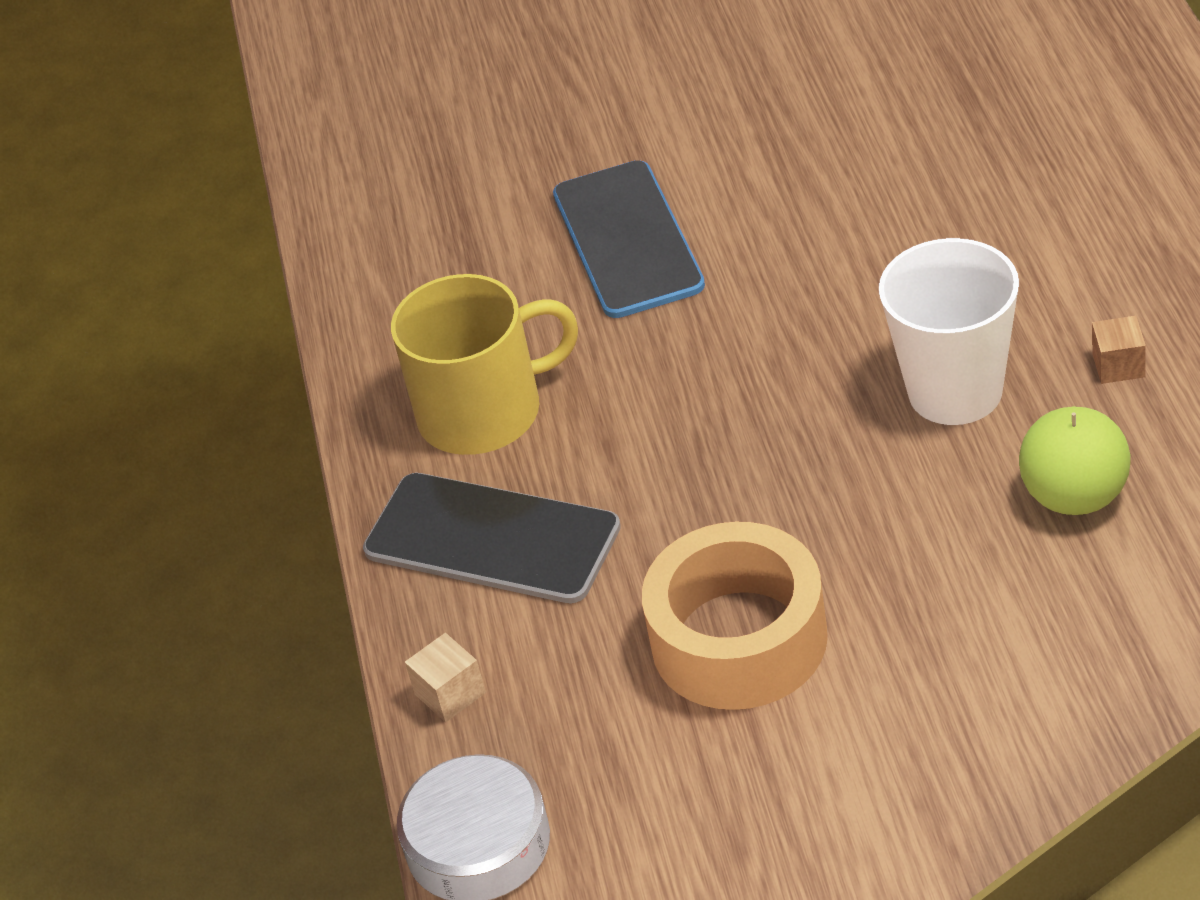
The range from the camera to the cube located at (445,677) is one hundred fifty-five centimetres.
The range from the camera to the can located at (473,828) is one hundred forty-seven centimetres.
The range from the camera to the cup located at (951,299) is one hundred sixty-nine centimetres.
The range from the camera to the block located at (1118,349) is one hundred sixty-seven centimetres.
